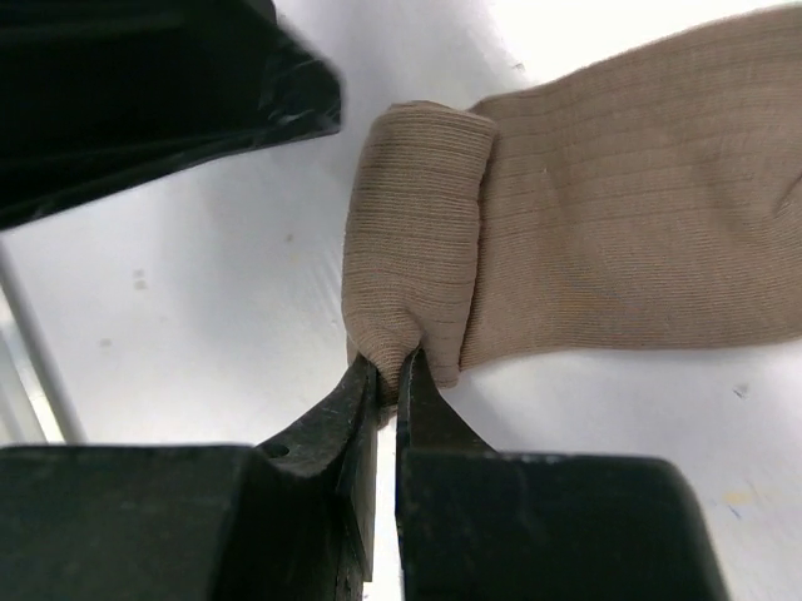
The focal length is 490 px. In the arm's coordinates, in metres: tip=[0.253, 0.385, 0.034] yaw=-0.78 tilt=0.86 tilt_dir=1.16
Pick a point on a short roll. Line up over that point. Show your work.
Short roll: pixel (414, 238)
Spot straight below the gripper: (415, 349)
Gap right in the picture ≈ 0.012 m
Gap up in the picture ≈ 0.035 m
Picture right, in the arm's axes = (cos(yaw), sin(yaw)) = (cos(-0.78), sin(-0.78)) = (0.711, -0.703)
Picture up, in the arm's axes = (-sin(yaw), cos(yaw)) = (0.703, 0.711)
Move = gap right * picture right + gap up * picture up = 0.012 * (0.711, -0.703) + 0.035 * (0.703, 0.711) = (0.033, 0.016) m
Goal = tip + move = (0.253, 0.385) + (0.033, 0.016) = (0.286, 0.401) m
Length of the move = sqrt(0.033^2 + 0.016^2) = 0.037 m
Lined up before moving (within 0.02 m)? 0.037 >= 0.02, so no
